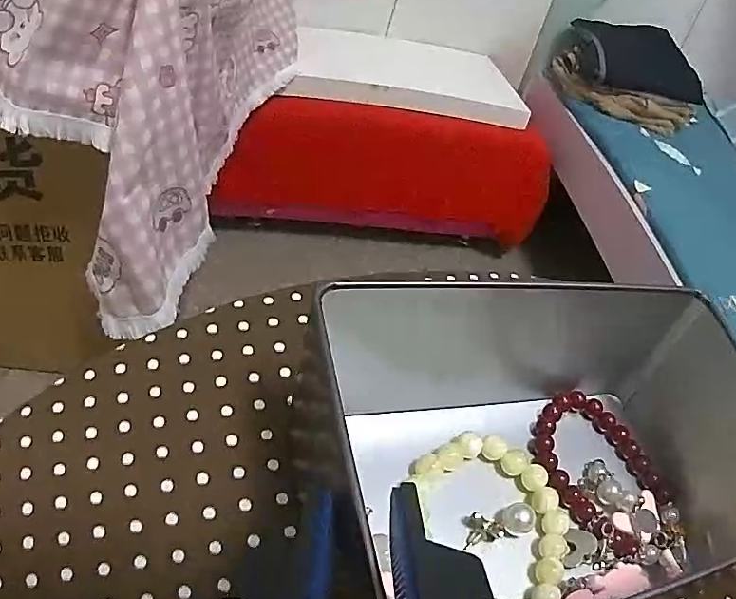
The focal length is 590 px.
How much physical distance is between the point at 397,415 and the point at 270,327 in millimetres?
61

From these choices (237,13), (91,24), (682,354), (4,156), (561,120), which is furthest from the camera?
(561,120)

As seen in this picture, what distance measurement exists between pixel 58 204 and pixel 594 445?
0.752m

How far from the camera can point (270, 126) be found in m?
1.105

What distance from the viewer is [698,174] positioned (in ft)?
3.772

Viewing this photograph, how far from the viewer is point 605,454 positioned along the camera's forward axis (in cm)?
21.5

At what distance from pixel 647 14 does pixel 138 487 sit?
1.632 m

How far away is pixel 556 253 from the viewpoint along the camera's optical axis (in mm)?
1531

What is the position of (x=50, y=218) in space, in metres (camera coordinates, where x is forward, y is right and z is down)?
(0.741, -0.446, -0.124)

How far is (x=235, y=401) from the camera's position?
0.659 feet

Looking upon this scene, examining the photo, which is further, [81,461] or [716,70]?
[716,70]

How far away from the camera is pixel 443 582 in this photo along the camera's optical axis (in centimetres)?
8.3

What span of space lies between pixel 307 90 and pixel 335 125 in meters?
0.094

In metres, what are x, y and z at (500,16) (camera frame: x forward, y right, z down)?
(1.345, 0.330, -0.722)

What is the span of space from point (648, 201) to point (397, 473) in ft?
3.272

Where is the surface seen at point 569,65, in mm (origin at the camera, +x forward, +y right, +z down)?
(1269, 475, -567)

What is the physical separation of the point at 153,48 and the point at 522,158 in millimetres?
908

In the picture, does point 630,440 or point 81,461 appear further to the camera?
point 630,440

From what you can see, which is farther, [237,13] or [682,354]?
[237,13]

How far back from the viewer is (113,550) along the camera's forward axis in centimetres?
15.3

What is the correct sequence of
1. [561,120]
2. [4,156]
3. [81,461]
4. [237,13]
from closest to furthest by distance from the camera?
[81,461] → [4,156] → [237,13] → [561,120]

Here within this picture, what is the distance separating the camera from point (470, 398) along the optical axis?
0.211 m

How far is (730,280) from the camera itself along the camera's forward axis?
88.7 cm
